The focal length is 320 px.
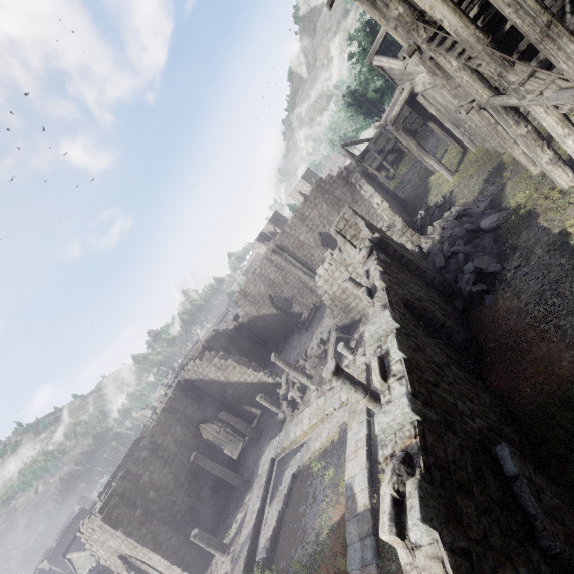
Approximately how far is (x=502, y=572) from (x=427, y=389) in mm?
2579

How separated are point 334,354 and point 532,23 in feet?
56.5

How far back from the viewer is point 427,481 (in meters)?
4.35

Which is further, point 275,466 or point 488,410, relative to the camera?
point 275,466

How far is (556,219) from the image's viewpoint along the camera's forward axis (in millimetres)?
10468

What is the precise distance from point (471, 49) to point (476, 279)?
23.4 ft

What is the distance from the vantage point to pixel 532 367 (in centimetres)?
835

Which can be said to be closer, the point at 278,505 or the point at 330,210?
the point at 278,505

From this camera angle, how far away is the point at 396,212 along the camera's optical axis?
2139 centimetres

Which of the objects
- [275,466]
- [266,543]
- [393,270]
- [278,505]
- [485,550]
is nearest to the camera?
[485,550]

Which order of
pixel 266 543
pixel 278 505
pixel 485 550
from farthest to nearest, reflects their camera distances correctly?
pixel 278 505 → pixel 266 543 → pixel 485 550

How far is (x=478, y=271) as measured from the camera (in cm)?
1203

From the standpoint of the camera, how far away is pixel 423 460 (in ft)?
15.1

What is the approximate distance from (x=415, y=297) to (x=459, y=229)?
699 cm

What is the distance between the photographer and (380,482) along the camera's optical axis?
11041 millimetres

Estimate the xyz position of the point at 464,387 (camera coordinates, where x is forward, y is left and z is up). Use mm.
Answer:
(7303, -3966, -2246)

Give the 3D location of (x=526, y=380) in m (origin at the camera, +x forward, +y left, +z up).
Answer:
(8.26, -6.05, -2.36)

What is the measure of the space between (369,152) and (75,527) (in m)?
60.2

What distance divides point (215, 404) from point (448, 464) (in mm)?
23961

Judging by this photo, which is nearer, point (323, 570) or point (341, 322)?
point (323, 570)

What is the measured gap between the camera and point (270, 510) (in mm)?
16712

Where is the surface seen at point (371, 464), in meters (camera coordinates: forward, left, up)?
(11.75, -3.05, -6.35)

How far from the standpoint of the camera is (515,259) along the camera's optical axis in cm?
1120
